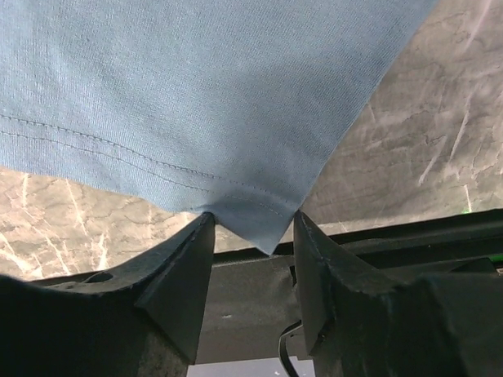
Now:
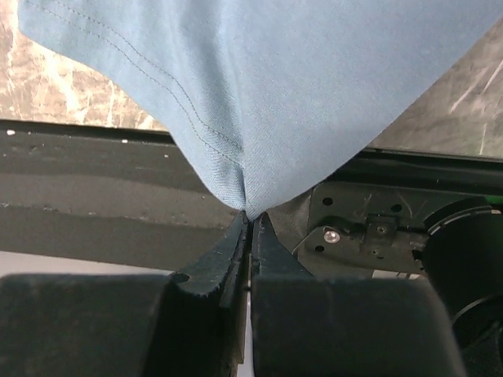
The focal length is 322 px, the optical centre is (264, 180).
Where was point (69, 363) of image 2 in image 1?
on the gripper
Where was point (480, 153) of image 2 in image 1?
[469, 211]
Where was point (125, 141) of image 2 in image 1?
hidden
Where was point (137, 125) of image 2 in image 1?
[94, 268]
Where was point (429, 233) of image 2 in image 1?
moved
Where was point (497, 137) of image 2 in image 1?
[485, 193]
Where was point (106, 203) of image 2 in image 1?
hidden
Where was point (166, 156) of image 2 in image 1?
hidden
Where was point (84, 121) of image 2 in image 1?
[44, 276]
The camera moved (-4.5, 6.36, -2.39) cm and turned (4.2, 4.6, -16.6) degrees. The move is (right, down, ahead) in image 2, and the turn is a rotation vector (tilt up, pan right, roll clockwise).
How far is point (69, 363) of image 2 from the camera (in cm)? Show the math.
In image 1: it moves with the camera, so can't triangulate
Estimated depth ≈ 2.9 cm
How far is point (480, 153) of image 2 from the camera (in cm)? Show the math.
In image 1: (469, 211)
Lens distortion: small
Without the rotation = (469, 211) rotated by (-4.2, -4.6, 16.6) degrees = (418, 285)
Shift in y = 285 - 153 = 132 px
Pixels from centre = 285 - 180 = 105 px
Depth = (focal length * move down - pixels from centre * move ahead) / shift = (322 * 6.36 - 105 * (-2.39)) / 132 = (2047.92 - (-250.95)) / 132 = 2298.87 / 132 = 17.4 cm
